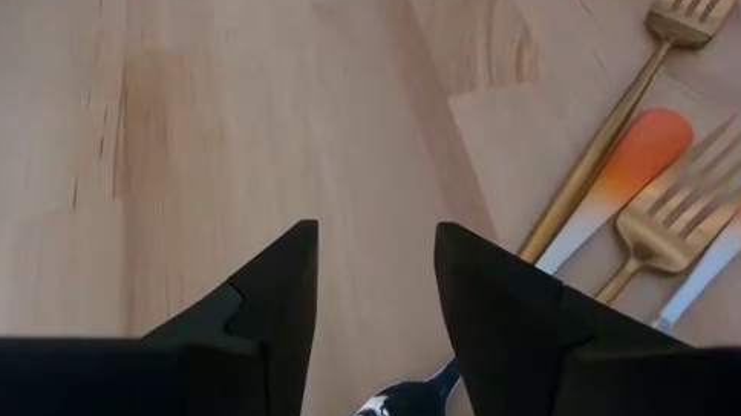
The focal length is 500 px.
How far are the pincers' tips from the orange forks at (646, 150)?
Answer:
13.5 centimetres.
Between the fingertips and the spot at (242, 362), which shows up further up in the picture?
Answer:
The fingertips.
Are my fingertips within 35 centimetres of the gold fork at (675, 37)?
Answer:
Yes.
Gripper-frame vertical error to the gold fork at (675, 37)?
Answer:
3.4 centimetres up.
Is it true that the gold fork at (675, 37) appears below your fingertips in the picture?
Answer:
No.
